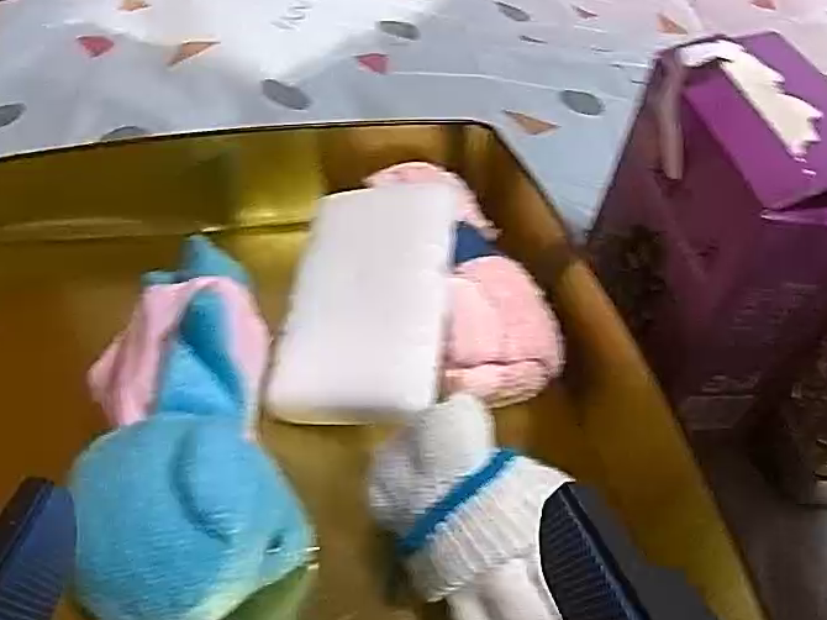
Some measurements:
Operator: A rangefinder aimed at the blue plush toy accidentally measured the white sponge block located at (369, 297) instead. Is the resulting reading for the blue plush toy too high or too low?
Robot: too high
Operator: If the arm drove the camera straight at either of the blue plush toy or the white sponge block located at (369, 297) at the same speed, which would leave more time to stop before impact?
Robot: the white sponge block
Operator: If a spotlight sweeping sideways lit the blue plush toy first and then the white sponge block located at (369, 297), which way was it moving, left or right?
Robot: right
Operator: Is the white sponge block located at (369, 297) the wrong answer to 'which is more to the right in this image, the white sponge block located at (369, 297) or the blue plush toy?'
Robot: no
